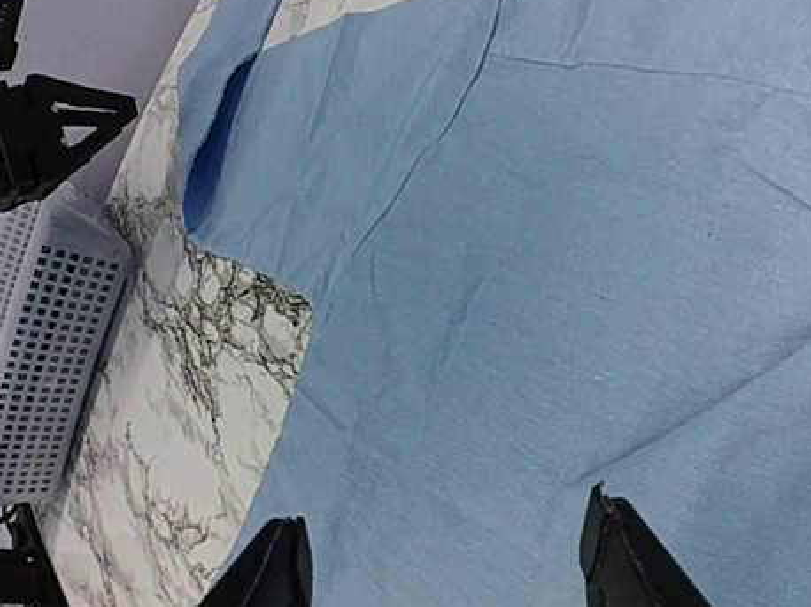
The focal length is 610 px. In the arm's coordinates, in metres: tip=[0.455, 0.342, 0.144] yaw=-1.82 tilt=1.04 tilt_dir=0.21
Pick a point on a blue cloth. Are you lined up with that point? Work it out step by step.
Blue cloth: at (634, 211)
Where the gripper would land if lowered straight down: (652, 507)
Error right in the picture ≈ 0.007 m (measured parallel to the ground, though from here the point appears left of the landing spot)
Error up in the picture ≈ 0.112 m
Picture right, in the arm's axes = (cos(yaw), sin(yaw)) = (cos(-1.82), sin(-1.82)) = (-0.247, -0.969)
Picture up, in the arm's axes = (-sin(yaw), cos(yaw)) = (0.969, -0.247)
Move = error right × picture right + error up × picture up = 0.007 × (-0.247, -0.969) + 0.112 × (0.969, -0.247) = (0.107, -0.034) m
New position = tip + move = (0.455, 0.342) + (0.107, -0.034) = (0.562, 0.308) m
Length of the move = √(0.107² + (-0.034)²) = 0.112 m
Lined up (within 0.02 m)? 0.112 ≥ 0.02, so no
